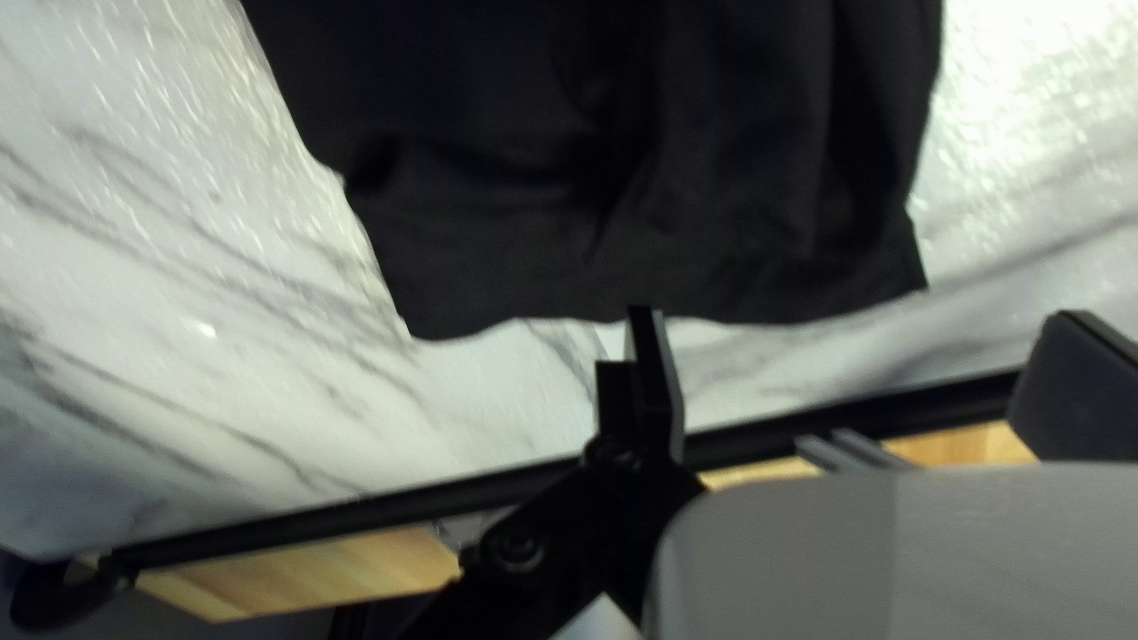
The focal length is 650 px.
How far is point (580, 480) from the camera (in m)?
0.11
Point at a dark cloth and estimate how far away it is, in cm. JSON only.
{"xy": [606, 154], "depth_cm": 22.9}
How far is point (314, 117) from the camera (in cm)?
22.1
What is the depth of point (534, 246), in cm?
25.8
